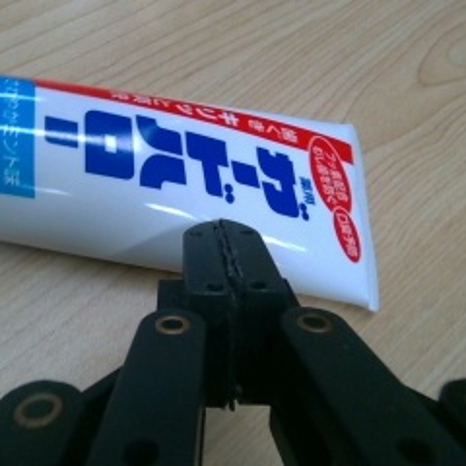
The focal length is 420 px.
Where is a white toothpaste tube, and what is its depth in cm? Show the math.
Pixel: (53, 166)
Edge pixels: (60, 249), (90, 89)
Size in pixels = sqrt((90 - 60)^2 + (249 - 89)^2) = 163 px
True size: about 4.3 cm
Depth = focal length * true size / size in pixels = 420 * 4.3 / 163 = 11.1 cm
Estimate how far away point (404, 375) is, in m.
0.118
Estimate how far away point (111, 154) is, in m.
0.106
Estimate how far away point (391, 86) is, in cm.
15.9
